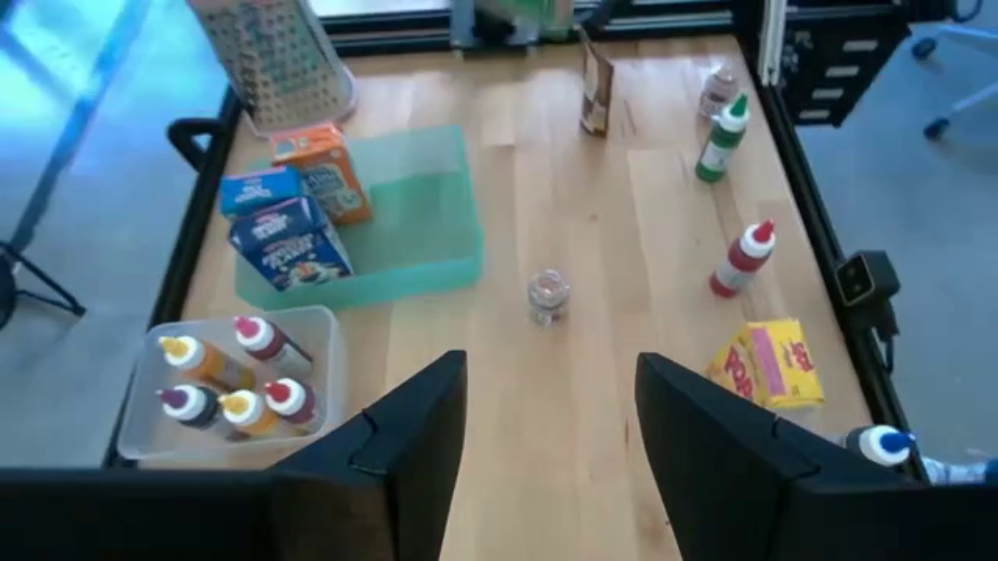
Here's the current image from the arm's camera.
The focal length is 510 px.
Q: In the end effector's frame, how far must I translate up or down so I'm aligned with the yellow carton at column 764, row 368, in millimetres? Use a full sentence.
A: The up/down offset of the yellow carton at column 764, row 368 from the tool axis, in the gripper frame, is 133 mm down.
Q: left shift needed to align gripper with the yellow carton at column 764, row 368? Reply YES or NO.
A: NO
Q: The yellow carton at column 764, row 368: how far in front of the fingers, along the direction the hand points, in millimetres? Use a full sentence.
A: The remaining forward travel before the fingers are even with the yellow carton at column 764, row 368 is 240 mm.
